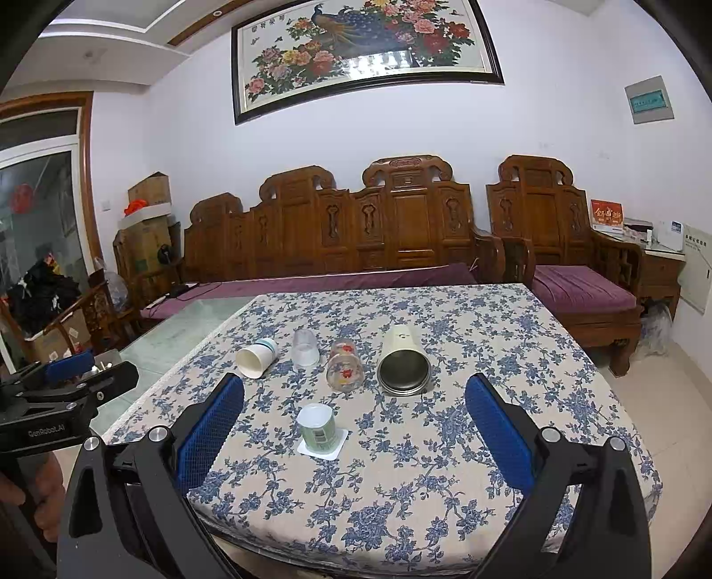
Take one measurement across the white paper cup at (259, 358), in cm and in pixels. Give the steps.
Physical size ≈ 5.9 cm
Opposite edges: (247, 346), (268, 367)
Size in pixels = sqrt((268 - 247)^2 + (367 - 346)^2) = 30 px
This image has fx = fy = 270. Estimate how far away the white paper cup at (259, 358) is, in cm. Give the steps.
Distance from the camera = focal length * physical size / size in pixels = 270 * 5.9 / 30 = 53.1 cm
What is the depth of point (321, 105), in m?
1.411
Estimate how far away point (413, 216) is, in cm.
148.1
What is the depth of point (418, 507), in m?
0.247
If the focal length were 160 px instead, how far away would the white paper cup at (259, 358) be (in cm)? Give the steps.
Distance from the camera = focal length * physical size / size in pixels = 160 * 5.9 / 30 = 31.5 cm
